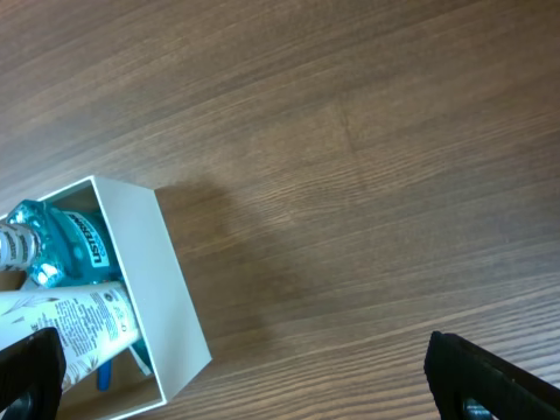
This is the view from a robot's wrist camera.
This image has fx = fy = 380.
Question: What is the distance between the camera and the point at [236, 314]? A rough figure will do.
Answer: 37 cm.

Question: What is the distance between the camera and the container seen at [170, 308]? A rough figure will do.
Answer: 33 cm.

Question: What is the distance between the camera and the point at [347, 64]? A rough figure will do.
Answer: 37 cm.

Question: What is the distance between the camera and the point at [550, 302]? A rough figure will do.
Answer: 33 cm.

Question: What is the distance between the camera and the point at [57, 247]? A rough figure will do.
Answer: 26 cm.

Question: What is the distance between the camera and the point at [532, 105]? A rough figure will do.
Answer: 35 cm.

